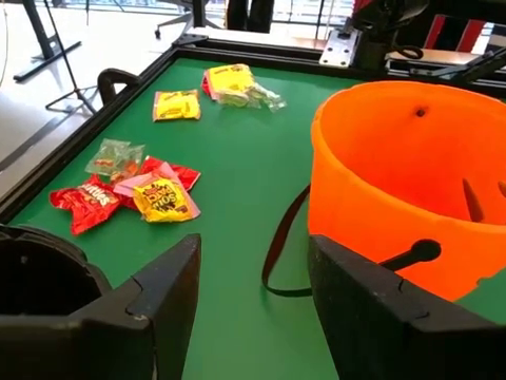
The real width of the yellow packet at (160, 201) is roughly 51 mm.
Seen from the camera, the orange bucket lies at a depth of 340 mm.
